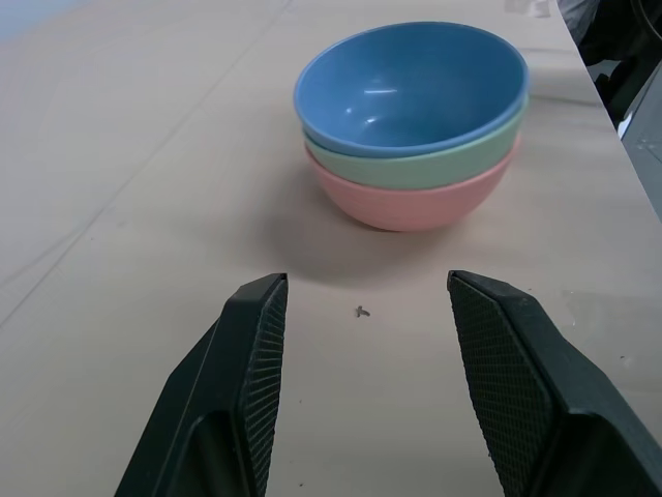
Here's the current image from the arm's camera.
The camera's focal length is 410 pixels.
<question>Between the surface at <410, 29> and the surface at <361, 340>, what's closest to the camera?</question>
<answer>surface at <361, 340></answer>
<question>Taking 100 millimeters as the threshold, is the surface at <360, 318> beyond it from the camera?</question>
<answer>yes</answer>
<question>What distance separates the surface at <323, 144> from the camera, in millimeters? Number only.</question>
<answer>219</answer>
<question>Does the gap between the lens and the surface at <394, 84> exceed 400 millimeters?</question>
<answer>no</answer>
<question>What's the camera depth reading for the surface at <642, 332>, in millimeters? Number only.</question>
<answer>216</answer>
